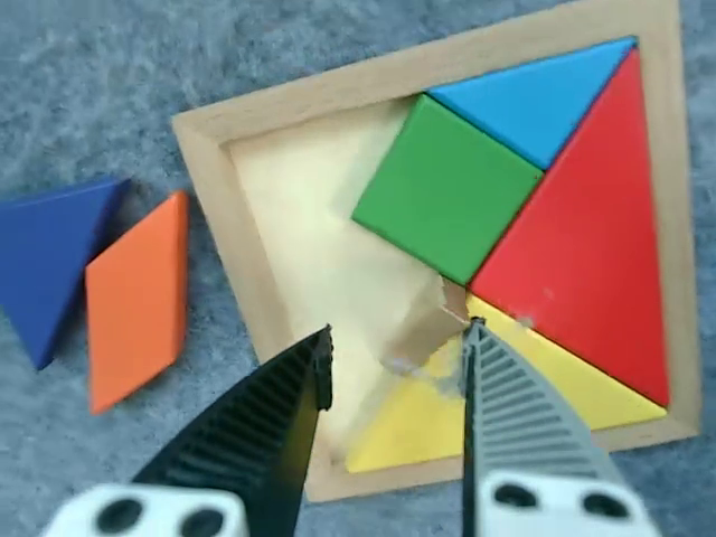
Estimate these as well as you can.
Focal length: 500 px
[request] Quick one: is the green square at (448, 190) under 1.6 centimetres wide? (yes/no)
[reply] No
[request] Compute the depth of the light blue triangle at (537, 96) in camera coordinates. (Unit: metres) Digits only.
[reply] 0.117
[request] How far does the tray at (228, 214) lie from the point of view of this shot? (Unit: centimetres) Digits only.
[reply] 13.4
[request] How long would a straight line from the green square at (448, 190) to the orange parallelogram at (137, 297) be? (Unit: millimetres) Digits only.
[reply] 88
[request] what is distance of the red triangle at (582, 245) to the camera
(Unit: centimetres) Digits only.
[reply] 12.7
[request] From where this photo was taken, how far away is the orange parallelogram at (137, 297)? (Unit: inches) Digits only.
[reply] 5.4
